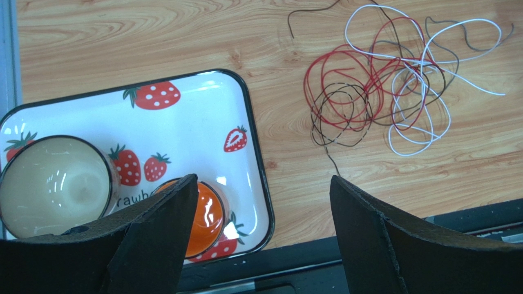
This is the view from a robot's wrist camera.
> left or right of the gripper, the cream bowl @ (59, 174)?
Left
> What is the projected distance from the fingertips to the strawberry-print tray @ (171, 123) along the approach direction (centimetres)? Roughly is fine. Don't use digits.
Nineteen centimetres
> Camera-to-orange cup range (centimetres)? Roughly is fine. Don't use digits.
Thirty-three centimetres
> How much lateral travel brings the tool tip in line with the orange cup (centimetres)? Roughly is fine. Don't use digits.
Seven centimetres left
